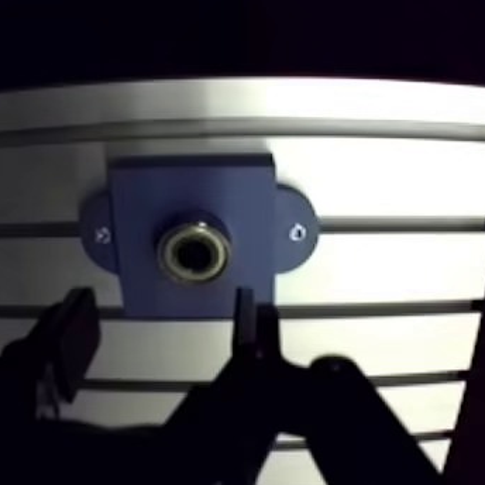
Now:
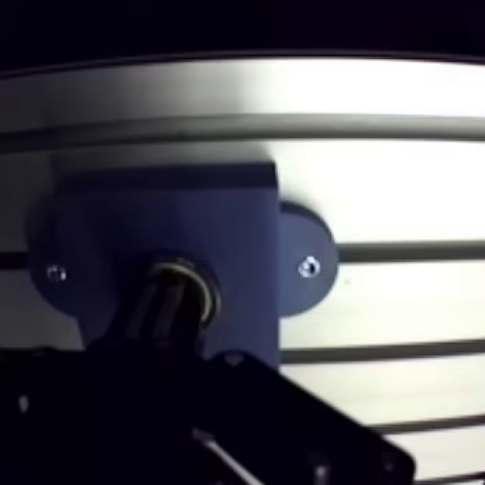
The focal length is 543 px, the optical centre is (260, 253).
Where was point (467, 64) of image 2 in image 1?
[413, 81]
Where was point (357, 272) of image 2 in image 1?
[333, 240]
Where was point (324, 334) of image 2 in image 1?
[309, 292]
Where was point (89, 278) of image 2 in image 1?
[132, 234]
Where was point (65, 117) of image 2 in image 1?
[117, 116]
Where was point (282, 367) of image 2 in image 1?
[279, 320]
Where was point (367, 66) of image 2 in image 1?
[339, 83]
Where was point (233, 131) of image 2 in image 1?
[242, 130]
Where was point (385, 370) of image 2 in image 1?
[359, 326]
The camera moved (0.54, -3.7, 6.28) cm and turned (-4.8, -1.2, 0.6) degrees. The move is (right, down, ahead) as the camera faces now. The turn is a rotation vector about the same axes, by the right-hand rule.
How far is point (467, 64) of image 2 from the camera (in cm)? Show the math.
Match in image 1: (413, 81)
Lens distortion: too large to triangulate
Depth: about 17.2 cm
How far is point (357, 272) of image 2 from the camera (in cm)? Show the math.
Match in image 1: (333, 240)
Lens distortion: small
With the camera's turn undone = (333, 240) rotated by (4.8, 1.2, -0.6) degrees = (345, 193)
Shift in y = 193 - 272 = -79 px
Pixels from centre = 193 - 253 = -60 px
Depth = (focal length * move down - pixels from centre * move ahead) / shift = (543 * (-3.7) - (-60) * 6.28) / (-79) = (-2009.1 - (-376.8)) / (-79) = -1632.3 / (-79) = 20.7 cm
